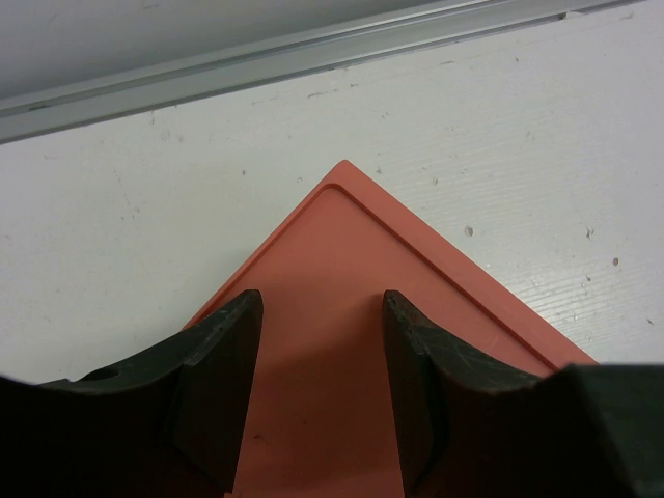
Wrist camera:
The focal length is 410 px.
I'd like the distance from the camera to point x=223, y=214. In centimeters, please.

31.3

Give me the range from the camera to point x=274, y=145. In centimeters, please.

32.5

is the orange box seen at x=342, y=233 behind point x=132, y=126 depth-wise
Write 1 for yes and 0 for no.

0

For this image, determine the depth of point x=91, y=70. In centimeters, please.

35.6

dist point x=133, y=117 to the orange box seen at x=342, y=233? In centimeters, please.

26.5

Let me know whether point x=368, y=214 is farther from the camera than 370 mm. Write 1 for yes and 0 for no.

0

